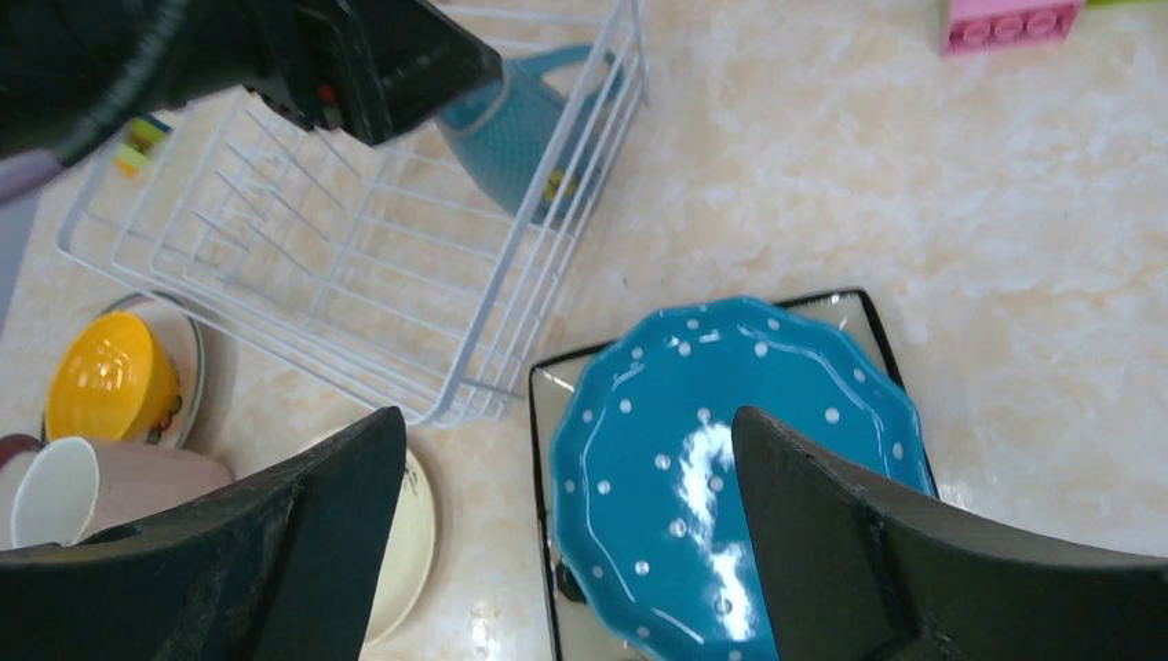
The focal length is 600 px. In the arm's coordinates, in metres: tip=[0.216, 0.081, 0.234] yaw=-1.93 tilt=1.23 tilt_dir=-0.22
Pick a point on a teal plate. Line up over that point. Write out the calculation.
Teal plate: at (648, 468)
Spot straight below the gripper: (706, 484)
Offset right in the picture: about -0.032 m
Offset up in the picture: about 0.009 m
Picture right, in the arm's axes = (cos(yaw), sin(yaw)) = (cos(-1.93), sin(-1.93)) = (-0.352, -0.936)
Picture up, in the arm's axes = (-sin(yaw), cos(yaw)) = (0.936, -0.352)
Move = offset right * picture right + offset up * picture up = -0.032 * (-0.352, -0.936) + 0.009 * (0.936, -0.352) = (0.020, 0.027) m
Target = tip + move = (0.216, 0.081) + (0.020, 0.027) = (0.236, 0.108) m
Length of the move = sqrt(0.020^2 + 0.027^2) = 0.034 m
Already lined up (within 0.02 m)? 0.034 >= 0.02, so no
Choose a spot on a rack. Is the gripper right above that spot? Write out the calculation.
Rack: at (345, 262)
Spot straight below the gripper: (706, 484)
Offset right in the picture: about -0.298 m
Offset up in the picture: about 0.193 m
Picture right, in the arm's axes = (cos(yaw), sin(yaw)) = (cos(-1.93), sin(-1.93)) = (-0.352, -0.936)
Picture up, in the arm's axes = (-sin(yaw), cos(yaw)) = (0.936, -0.352)
Move = offset right * picture right + offset up * picture up = -0.298 * (-0.352, -0.936) + 0.193 * (0.936, -0.352) = (0.286, 0.211) m
Target = tip + move = (0.216, 0.081) + (0.286, 0.211) = (0.502, 0.292) m
Length of the move = sqrt(0.286^2 + 0.211^2) = 0.355 m
Lined up (within 0.02 m)? 0.355 >= 0.02, so no
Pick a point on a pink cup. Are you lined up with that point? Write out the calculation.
Pink cup: at (124, 490)
Spot straight below the gripper: (706, 484)
Offset right in the picture: about -0.365 m
Offset up in the picture: about -0.003 m
Picture right, in the arm's axes = (cos(yaw), sin(yaw)) = (cos(-1.93), sin(-1.93)) = (-0.352, -0.936)
Picture up, in the arm's axes = (-sin(yaw), cos(yaw)) = (0.936, -0.352)
Move = offset right * picture right + offset up * picture up = -0.365 * (-0.352, -0.936) + (-0.003) * (0.936, -0.352) = (0.126, 0.343) m
Target = tip + move = (0.216, 0.081) + (0.126, 0.343) = (0.342, 0.424) m
Length of the move = sqrt(0.126^2 + 0.343^2) = 0.365 m
Lined up (within 0.02 m)? 0.365 >= 0.02, so no
